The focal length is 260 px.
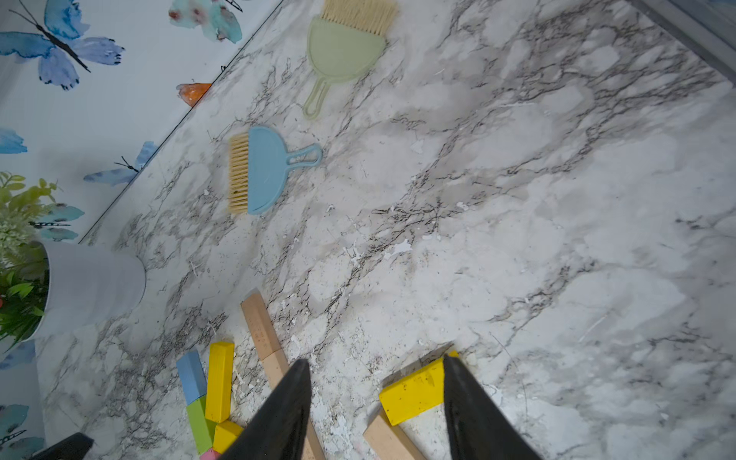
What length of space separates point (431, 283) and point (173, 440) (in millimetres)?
444

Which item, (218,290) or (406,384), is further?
(218,290)

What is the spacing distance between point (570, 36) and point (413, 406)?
1.193ft

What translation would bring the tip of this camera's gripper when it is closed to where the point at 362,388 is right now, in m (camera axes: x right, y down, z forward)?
(-0.009, 0.115, 0.190)

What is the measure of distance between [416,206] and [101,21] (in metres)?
0.466

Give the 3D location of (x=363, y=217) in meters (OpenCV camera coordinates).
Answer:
(-0.008, -0.012, 0.306)

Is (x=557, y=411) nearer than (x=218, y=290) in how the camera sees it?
Yes

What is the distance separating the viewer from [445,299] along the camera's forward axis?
26.3 cm

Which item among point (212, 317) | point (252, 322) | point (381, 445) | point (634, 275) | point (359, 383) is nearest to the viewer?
point (634, 275)

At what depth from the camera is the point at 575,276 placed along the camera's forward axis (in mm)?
225

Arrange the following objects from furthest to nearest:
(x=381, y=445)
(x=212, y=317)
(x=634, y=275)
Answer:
(x=212, y=317) → (x=381, y=445) → (x=634, y=275)

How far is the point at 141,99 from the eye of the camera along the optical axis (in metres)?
0.425

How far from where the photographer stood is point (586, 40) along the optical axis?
0.240 meters

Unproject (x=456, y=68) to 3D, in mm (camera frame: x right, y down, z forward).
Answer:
(95, -163, 283)

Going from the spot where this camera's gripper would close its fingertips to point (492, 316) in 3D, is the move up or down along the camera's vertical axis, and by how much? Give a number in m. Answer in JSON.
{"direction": "down", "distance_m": 0.027}

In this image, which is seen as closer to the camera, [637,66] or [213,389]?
[637,66]

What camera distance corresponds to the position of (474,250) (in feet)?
0.844

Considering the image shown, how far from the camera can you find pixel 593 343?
21.6 centimetres

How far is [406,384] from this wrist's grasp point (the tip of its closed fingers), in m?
0.188

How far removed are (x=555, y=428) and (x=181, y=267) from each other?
0.512 metres

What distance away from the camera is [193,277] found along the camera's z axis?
1.321ft

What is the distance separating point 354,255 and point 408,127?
0.499 ft

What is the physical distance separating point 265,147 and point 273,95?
7.7 cm

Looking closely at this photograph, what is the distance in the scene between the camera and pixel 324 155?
0.335 meters

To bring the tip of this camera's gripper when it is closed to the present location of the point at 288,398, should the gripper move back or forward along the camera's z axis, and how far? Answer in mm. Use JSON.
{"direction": "back", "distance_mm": 20}

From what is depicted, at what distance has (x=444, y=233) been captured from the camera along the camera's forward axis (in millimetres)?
270

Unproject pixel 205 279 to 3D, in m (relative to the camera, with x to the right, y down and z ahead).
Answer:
(-0.251, 0.072, 0.393)
